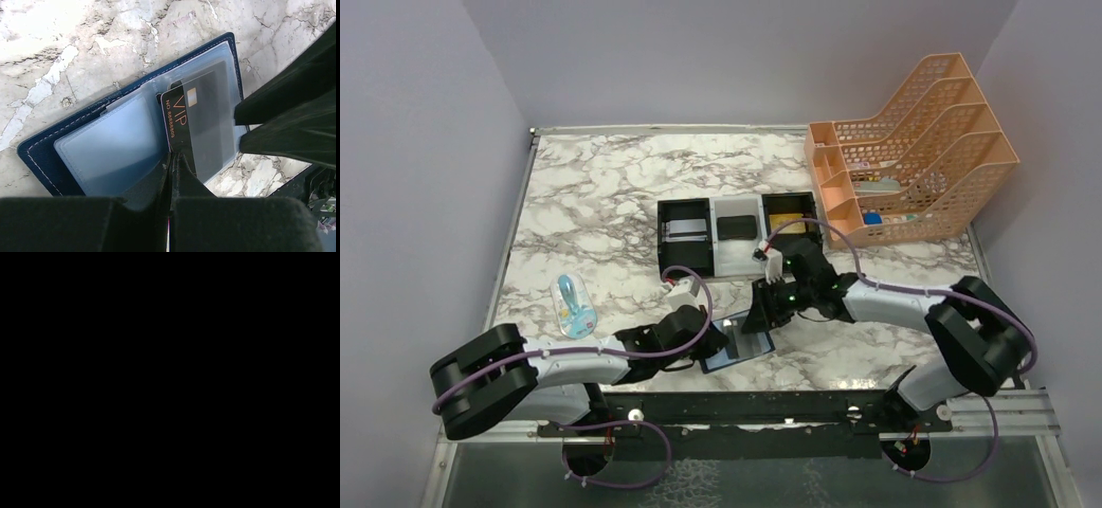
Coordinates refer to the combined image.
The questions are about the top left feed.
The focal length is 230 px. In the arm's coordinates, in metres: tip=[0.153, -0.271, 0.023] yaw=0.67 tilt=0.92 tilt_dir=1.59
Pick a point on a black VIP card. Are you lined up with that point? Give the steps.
Black VIP card: pixel (205, 126)
Going straight down, the gripper lands at: (158, 151)
Error right in the picture: about 0.032 m
Error up in the picture: about 0.016 m
Picture right, in the arm's axes = (cos(yaw), sin(yaw)) = (cos(0.67), sin(0.67)) = (0.784, 0.621)
Picture up, in the arm's axes = (-sin(yaw), cos(yaw)) = (-0.621, 0.784)
Move = error right * picture right + error up * picture up = 0.032 * (0.784, 0.621) + 0.016 * (-0.621, 0.784) = (0.015, 0.032) m
Goal = tip + move = (0.153, -0.271) + (0.015, 0.032) = (0.168, -0.239) m
Distance to move = sqrt(0.015^2 + 0.032^2) = 0.035 m
Lined up (within 0.02 m)? 0.035 >= 0.02, so no
